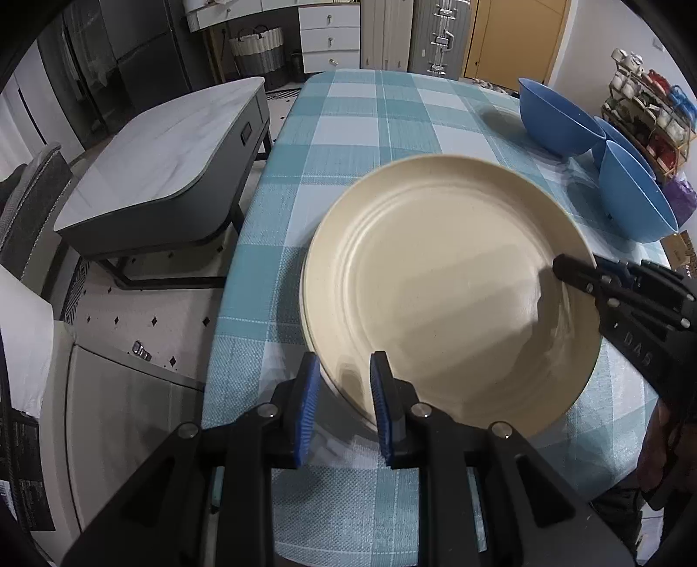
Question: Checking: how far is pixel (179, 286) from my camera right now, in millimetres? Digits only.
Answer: 676

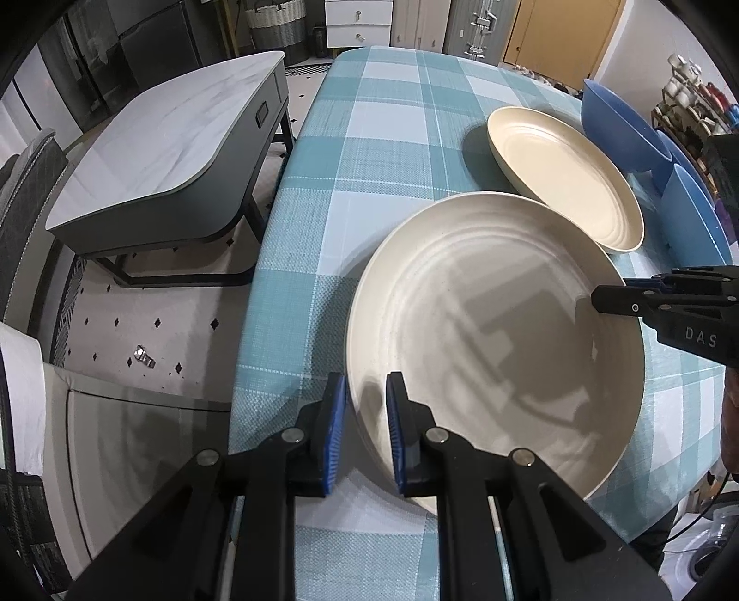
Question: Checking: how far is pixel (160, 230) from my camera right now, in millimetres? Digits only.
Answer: 404

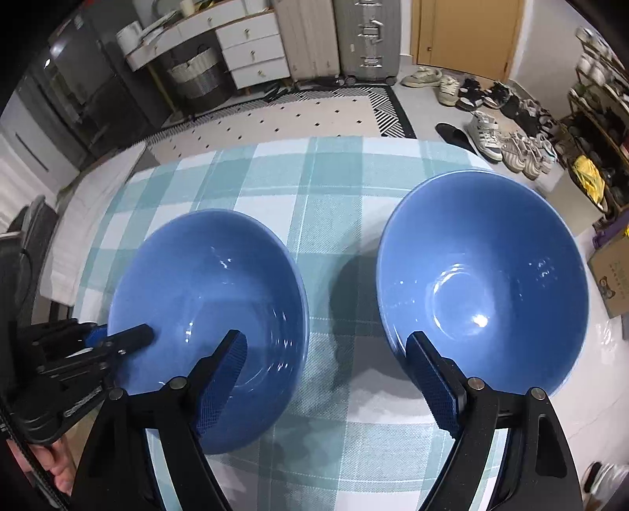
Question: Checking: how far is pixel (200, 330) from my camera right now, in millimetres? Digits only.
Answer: 196

